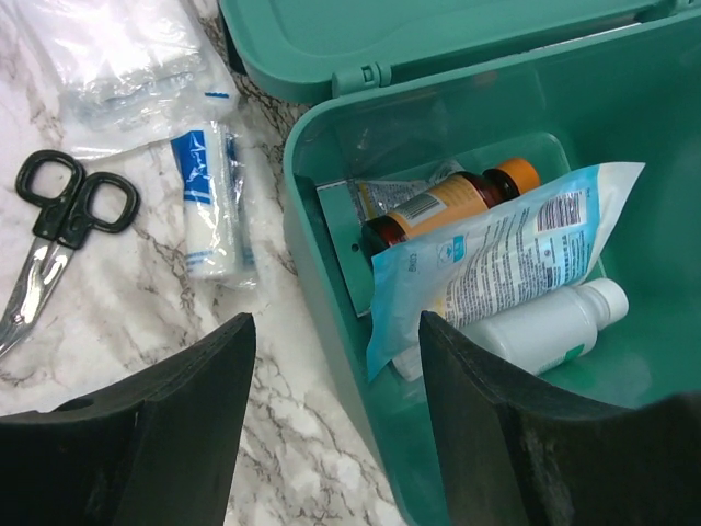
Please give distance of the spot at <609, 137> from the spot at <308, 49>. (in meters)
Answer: 0.200 meters
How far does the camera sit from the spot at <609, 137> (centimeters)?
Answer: 26.8 centimeters
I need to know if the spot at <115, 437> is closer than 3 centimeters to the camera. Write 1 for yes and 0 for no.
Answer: 0
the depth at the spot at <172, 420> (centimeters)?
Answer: 8.0 centimeters
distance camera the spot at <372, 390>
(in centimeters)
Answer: 26.0 centimeters
